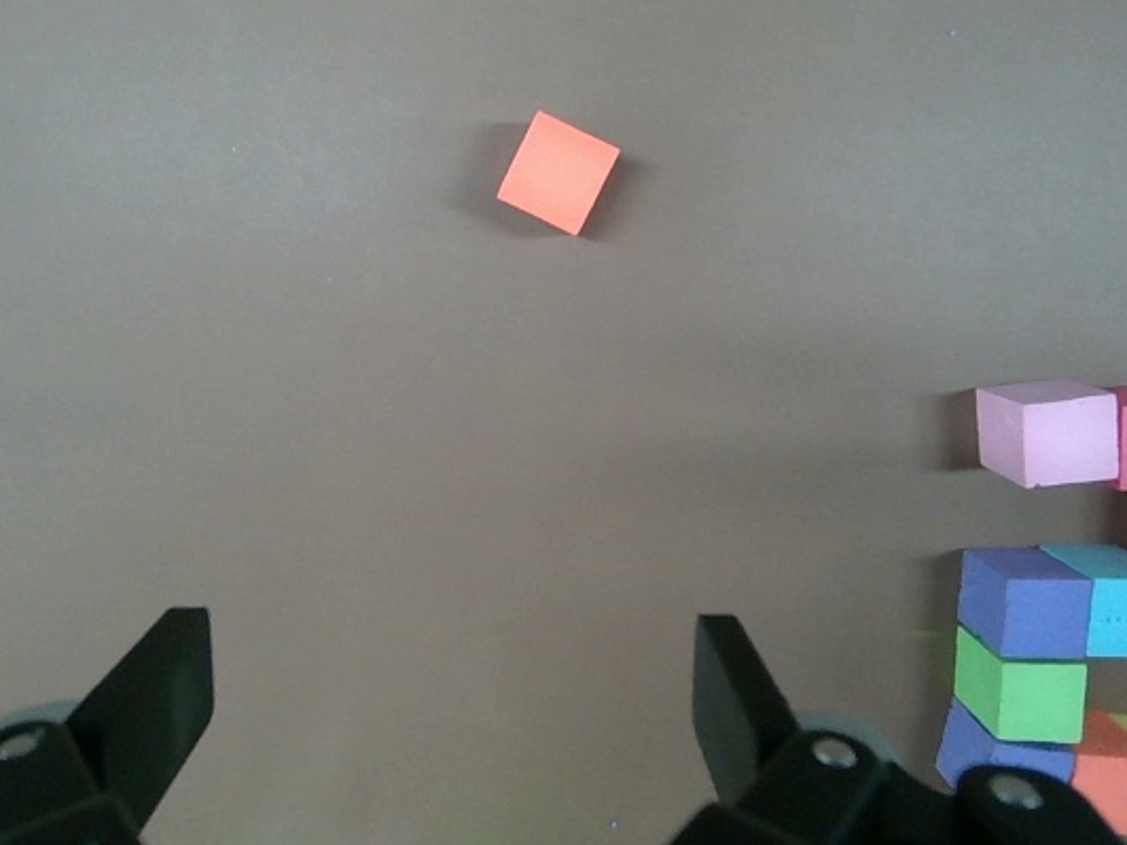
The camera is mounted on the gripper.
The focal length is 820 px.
What would you say the width of the orange block at (558, 172) is?
=> 58 millimeters.
What's the camera depth reading for the pink block at (1047, 433)?
=> 553 millimeters.
